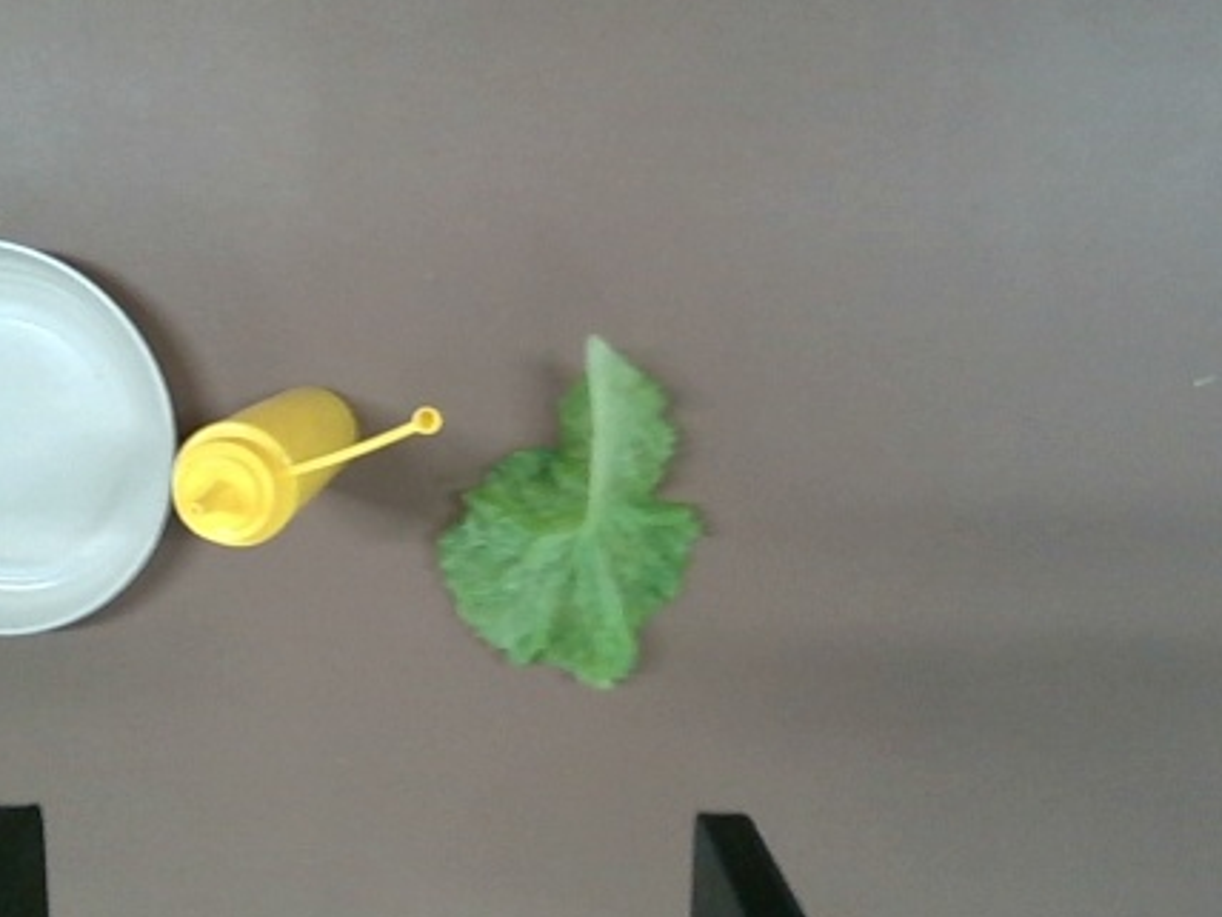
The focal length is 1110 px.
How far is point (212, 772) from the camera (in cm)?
58.8
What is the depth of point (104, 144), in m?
0.538
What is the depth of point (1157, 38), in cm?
48.4
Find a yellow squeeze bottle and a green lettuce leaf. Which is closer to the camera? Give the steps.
Yellow squeeze bottle: at (246, 472), depth ≈ 40.0 cm
Green lettuce leaf: at (569, 552), depth ≈ 52.2 cm
Depths: 40.0 < 52.2
Answer: yellow squeeze bottle
